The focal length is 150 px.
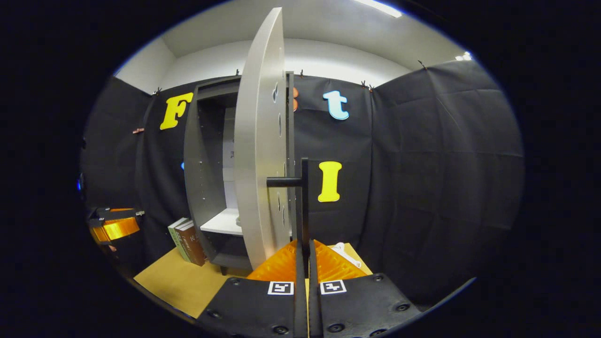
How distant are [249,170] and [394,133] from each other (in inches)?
40.42

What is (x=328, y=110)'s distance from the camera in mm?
939

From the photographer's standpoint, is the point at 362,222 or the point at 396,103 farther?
the point at 362,222

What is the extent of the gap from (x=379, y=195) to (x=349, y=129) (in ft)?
1.915

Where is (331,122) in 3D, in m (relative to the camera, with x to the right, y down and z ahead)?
(0.205, -0.386, 0.951)

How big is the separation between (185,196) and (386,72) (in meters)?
2.128

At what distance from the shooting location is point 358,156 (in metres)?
1.014

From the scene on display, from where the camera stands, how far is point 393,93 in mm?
770

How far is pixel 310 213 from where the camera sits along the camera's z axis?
0.988 metres

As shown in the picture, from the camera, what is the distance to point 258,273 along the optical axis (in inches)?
2.90

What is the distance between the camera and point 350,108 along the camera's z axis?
969 mm

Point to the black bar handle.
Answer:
(304, 202)

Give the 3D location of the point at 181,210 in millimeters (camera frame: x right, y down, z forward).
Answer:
(-788, 278, 727)

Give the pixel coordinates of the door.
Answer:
(258, 155)

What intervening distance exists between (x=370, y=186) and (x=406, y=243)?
564 millimetres

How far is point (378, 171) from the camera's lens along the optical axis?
0.987 metres

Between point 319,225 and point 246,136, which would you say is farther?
point 319,225

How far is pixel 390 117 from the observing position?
83.9 centimetres
